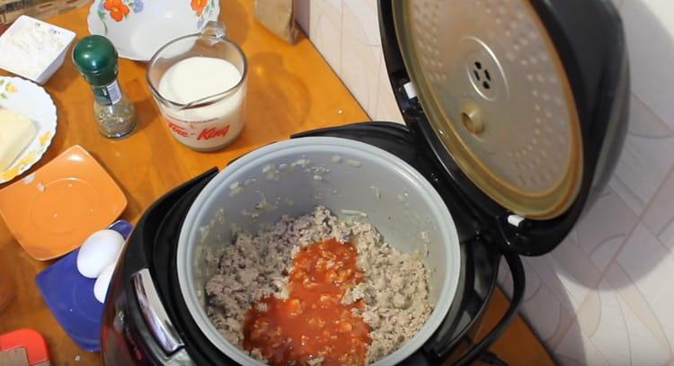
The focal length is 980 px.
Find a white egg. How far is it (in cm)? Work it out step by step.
Pixel: (99, 252)
Endpoints: (80, 272), (117, 232)
Span in pixels = √((117 − 80)² + (272 − 232)²) = 54 px
Actual span ≈ 5.2 cm
Depth = focal length × actual span / span in pixels = 980 × 5.2 / 54 = 94.4 cm
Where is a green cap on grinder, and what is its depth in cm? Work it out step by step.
Pixel: (95, 59)
Endpoints: (84, 37), (107, 84)
Span in pixels = √((107 − 84)² + (84 − 37)²) = 52 px
Actual span ≈ 5.1 cm
Depth = focal length × actual span / span in pixels = 980 × 5.1 / 52 = 96.1 cm
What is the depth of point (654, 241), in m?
0.755
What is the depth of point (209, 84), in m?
1.043
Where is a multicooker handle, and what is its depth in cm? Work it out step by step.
Pixel: (155, 313)
Endpoints: (137, 272), (173, 352)
Span in pixels = √((173 − 137)² + (352 − 272)²) = 88 px
Actual span ≈ 6.9 cm
Depth = focal length × actual span / span in pixels = 980 × 6.9 / 88 = 76.8 cm
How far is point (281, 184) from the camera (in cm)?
90.6
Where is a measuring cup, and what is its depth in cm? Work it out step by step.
Pixel: (205, 109)
Endpoints: (192, 34), (208, 150)
Span in pixels = √((208 − 192)² + (150 − 34)²) = 117 px
Actual span ≈ 12.1 cm
Depth = focal length × actual span / span in pixels = 980 × 12.1 / 117 = 101.4 cm
